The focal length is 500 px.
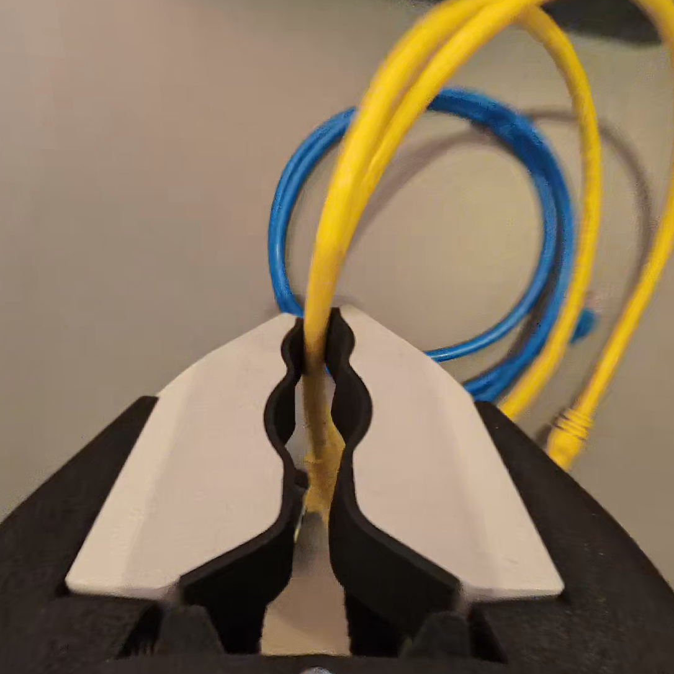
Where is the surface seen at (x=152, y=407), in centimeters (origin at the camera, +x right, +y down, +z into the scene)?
(-3.4, 1.3, 9.1)

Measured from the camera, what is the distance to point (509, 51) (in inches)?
9.12

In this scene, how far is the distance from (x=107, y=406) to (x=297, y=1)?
233 millimetres

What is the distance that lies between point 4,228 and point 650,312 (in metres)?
0.339

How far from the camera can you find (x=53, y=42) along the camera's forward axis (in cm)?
26.2

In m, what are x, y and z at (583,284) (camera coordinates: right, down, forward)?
(0.107, -0.022, 0.221)

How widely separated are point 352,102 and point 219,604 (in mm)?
233

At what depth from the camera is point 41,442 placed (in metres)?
0.292

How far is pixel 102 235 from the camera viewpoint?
0.271 meters

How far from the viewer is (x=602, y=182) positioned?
23.2 centimetres

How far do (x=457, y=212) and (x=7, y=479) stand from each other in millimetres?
304

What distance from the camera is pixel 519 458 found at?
0.083 m

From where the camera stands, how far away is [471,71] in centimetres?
23.5

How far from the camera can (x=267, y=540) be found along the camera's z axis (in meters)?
0.068

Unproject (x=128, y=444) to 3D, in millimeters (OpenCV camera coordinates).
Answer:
(-35, 18, 83)

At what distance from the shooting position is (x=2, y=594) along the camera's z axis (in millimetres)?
60
